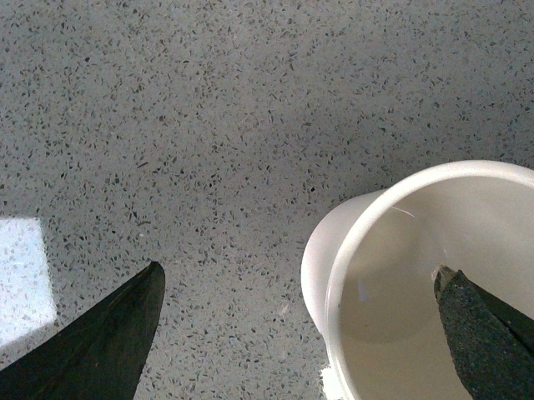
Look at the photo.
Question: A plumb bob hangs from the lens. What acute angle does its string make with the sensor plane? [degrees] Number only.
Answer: 84

